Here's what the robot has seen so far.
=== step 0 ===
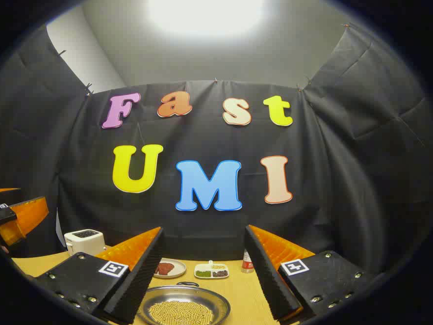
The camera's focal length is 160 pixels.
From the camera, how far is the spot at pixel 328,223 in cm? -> 69.7 cm
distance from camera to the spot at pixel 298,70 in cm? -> 196.9 cm
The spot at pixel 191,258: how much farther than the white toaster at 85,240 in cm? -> 27.6 cm
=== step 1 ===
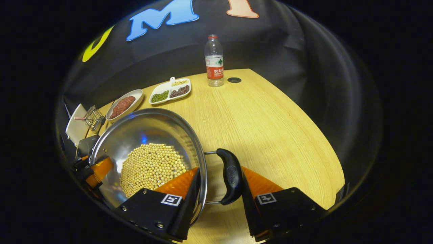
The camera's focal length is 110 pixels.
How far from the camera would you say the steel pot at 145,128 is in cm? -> 19.3 cm
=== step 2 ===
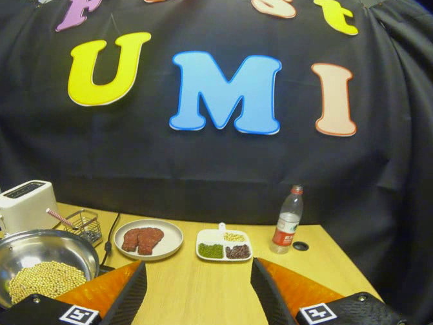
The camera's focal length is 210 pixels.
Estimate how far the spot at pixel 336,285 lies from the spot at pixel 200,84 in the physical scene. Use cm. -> 75.2 cm
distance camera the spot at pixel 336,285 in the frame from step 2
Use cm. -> 36.6 cm
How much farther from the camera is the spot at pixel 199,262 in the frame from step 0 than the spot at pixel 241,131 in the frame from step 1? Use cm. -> 46.4 cm
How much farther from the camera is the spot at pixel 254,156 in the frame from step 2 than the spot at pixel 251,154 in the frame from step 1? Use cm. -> 47.0 cm
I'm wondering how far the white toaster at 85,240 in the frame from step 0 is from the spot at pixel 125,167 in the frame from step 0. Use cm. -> 54.1 cm
